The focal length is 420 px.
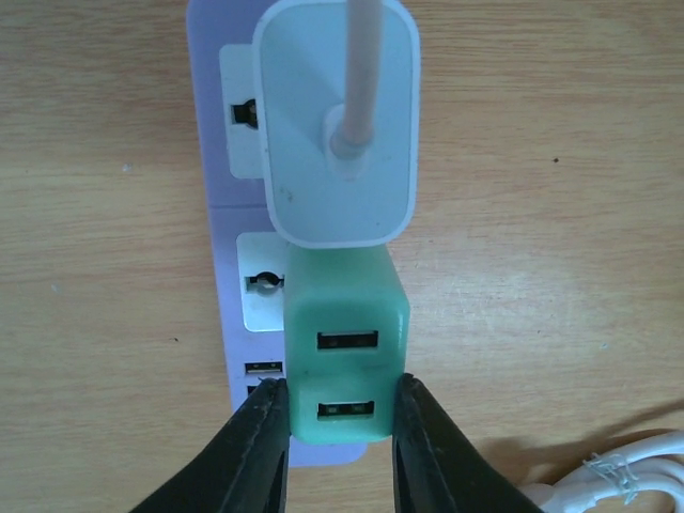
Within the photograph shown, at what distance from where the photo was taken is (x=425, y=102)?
140 mm

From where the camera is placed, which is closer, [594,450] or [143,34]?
[143,34]

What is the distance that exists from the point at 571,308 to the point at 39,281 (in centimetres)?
21.2

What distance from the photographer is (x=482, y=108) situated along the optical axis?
142 millimetres

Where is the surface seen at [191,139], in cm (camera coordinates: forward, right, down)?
(14.0, -4.9, -3.8)

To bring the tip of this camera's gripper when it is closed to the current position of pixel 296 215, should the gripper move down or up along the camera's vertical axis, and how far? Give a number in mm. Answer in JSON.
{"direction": "up", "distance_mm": 41}

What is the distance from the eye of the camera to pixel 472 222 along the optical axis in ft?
0.517

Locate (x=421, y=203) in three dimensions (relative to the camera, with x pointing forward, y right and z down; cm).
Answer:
(15.4, 3.0, -1.8)

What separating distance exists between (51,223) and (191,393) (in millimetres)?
87

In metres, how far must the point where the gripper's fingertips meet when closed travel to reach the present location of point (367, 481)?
0.137

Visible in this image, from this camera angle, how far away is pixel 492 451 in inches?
8.01

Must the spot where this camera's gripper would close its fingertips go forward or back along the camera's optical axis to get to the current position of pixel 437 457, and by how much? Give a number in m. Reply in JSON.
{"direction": "back", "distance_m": 0.037}

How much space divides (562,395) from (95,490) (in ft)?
0.740

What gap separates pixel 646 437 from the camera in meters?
0.206

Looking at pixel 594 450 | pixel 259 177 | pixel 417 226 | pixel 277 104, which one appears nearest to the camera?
pixel 277 104

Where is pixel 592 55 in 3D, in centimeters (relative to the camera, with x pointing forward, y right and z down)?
(13.7, 8.4, -6.6)

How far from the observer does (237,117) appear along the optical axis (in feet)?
0.360

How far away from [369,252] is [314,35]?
0.045m

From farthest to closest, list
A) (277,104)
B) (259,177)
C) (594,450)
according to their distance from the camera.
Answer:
1. (594,450)
2. (259,177)
3. (277,104)

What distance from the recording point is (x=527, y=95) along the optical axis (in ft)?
0.463

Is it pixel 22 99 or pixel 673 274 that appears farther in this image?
pixel 673 274

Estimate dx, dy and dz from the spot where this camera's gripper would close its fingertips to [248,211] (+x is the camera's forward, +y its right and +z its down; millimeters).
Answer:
(24, -26, -46)

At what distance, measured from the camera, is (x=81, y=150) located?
0.458 ft

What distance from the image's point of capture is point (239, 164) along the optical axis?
114 mm

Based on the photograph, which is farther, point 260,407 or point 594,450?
point 594,450

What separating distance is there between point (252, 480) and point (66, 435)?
17.4cm

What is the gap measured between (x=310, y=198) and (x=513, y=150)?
0.102 m
